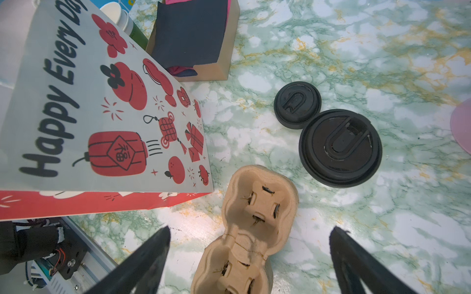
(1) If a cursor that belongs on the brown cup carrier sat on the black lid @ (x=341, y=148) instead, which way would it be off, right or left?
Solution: right
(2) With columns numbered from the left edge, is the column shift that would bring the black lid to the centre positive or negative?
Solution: negative
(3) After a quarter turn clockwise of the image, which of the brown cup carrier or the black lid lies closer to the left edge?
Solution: the brown cup carrier
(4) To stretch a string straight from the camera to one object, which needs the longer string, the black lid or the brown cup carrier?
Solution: the brown cup carrier
